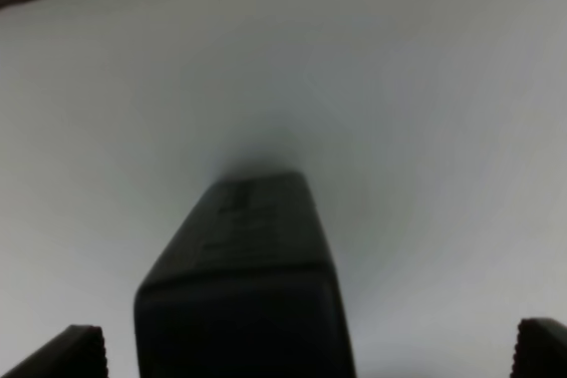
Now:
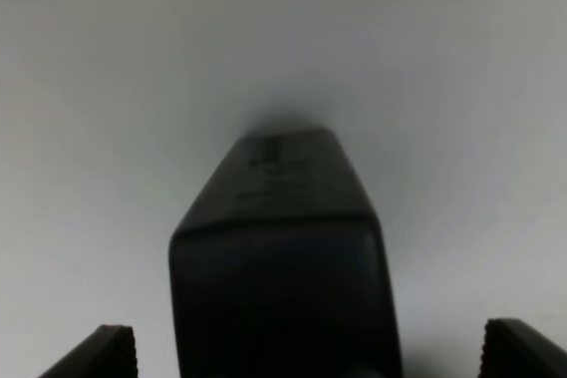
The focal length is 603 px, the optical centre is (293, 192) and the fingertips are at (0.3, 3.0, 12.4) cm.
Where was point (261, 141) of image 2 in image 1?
[233, 186]
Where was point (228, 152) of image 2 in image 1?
[200, 197]
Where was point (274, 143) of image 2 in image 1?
[245, 188]
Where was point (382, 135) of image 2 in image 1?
[353, 177]
